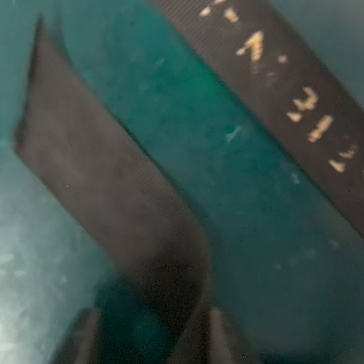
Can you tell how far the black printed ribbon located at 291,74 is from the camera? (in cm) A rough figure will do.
around 11cm
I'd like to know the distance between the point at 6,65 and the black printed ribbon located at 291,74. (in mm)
around 84mm
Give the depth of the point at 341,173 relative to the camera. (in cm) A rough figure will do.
around 12cm
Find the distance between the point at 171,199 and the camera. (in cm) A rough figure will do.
around 11cm
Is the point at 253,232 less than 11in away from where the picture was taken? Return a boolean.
true
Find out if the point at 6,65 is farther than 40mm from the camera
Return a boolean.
true
